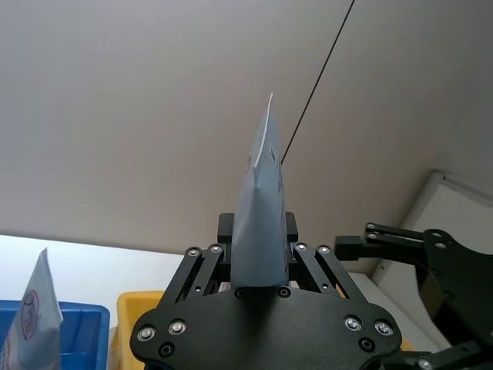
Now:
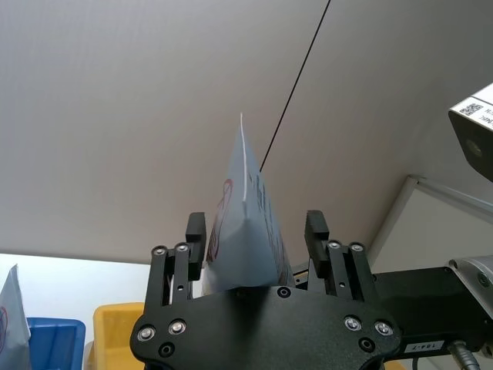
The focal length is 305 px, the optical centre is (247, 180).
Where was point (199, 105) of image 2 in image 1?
[221, 95]
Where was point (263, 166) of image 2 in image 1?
[284, 159]
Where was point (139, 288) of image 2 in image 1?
[162, 278]
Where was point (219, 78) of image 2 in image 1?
[242, 67]
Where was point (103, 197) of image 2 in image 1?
[125, 186]
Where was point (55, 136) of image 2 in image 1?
[79, 125]
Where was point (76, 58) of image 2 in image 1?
[101, 46]
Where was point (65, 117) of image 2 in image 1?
[90, 106]
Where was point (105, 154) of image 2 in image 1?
[127, 143]
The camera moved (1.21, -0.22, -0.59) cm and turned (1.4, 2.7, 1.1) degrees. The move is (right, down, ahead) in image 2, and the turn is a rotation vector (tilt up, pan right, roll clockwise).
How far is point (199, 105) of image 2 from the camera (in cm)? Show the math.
Match in image 1: (221, 95)
Lens distortion: small
With the camera's turn undone = (221, 95) rotated by (-1.4, -2.7, -1.1) degrees = (205, 103)
Shift in x = 205 - 199 = 6 px, too small to triangulate
Depth ≈ 52.1 cm
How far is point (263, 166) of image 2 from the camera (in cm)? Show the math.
Match in image 1: (284, 159)
Lens distortion: small
With the camera's turn undone = (284, 159) rotated by (-1.4, -2.7, -1.1) degrees = (269, 166)
Shift in x = 269 - 263 = 6 px, too small to triangulate
Depth ≈ 61.4 cm
